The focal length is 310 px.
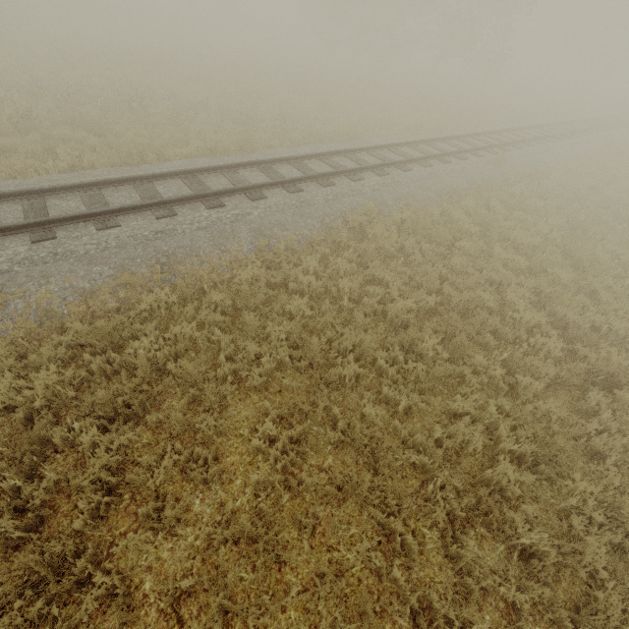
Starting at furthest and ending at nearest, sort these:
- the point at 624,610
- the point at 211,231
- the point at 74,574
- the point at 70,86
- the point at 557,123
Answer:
the point at 557,123
the point at 70,86
the point at 211,231
the point at 624,610
the point at 74,574

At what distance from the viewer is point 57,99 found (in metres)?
13.8

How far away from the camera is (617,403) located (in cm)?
563

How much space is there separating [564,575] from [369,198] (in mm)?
9217

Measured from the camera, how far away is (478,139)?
15836 mm

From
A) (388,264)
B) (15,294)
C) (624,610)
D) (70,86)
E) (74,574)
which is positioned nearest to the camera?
(74,574)

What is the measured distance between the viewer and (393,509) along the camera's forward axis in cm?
381

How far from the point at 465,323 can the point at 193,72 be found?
25.1 meters

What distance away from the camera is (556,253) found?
9273mm

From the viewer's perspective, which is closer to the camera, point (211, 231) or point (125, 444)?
point (125, 444)

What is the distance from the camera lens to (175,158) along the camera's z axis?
416 inches

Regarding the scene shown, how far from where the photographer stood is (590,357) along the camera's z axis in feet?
20.3

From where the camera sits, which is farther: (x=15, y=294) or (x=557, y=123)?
(x=557, y=123)

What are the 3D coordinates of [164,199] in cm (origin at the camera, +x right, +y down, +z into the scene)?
(-360, -278, 756)

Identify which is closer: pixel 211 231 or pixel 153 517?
pixel 153 517

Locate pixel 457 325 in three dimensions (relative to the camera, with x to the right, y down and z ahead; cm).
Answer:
(280, 22, 616)

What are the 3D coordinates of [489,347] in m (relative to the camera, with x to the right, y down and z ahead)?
(3.57, 0.67, 6.39)

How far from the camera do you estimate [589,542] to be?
3.73m

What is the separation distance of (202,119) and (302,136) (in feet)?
15.1
